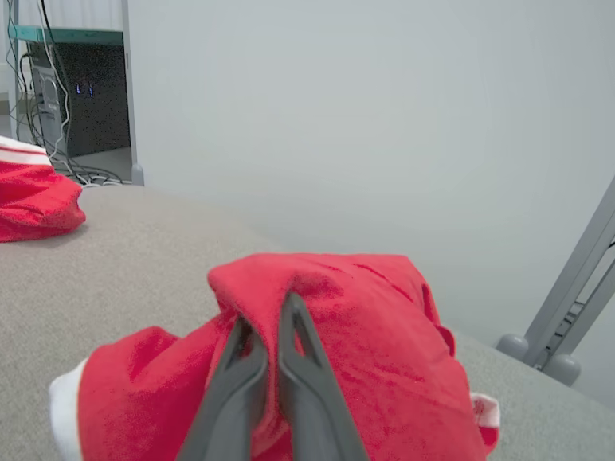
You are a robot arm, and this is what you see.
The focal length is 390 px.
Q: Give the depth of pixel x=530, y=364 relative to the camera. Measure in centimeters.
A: 61.6cm
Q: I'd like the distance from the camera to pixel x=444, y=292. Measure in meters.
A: 0.661m
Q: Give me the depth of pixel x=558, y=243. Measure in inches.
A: 22.0in
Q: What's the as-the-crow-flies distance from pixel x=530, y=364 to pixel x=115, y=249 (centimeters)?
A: 61.5cm
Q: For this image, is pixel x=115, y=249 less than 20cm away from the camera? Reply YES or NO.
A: NO
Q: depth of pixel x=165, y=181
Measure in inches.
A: 39.3in
